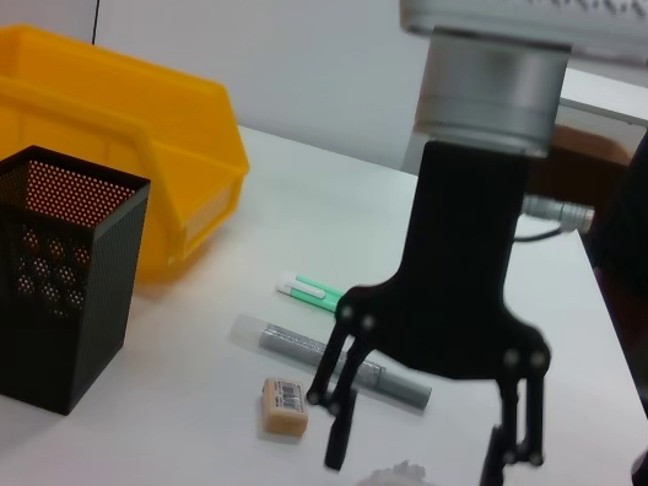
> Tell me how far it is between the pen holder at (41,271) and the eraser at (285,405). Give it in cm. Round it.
roughly 15 centimetres
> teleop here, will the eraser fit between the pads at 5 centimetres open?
Yes
